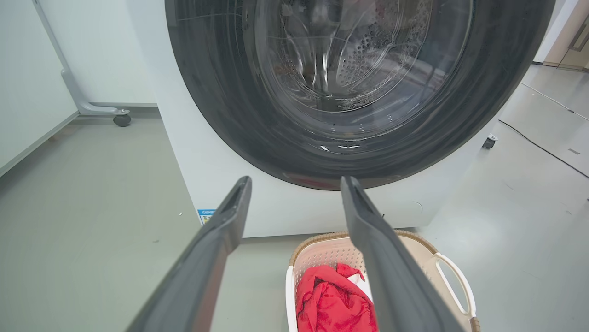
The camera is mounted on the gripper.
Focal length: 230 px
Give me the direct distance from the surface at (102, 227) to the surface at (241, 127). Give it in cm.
54.7 cm
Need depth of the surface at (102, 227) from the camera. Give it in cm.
59.2 cm
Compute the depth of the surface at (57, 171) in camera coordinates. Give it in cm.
73.4 cm
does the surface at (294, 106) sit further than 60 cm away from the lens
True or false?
false
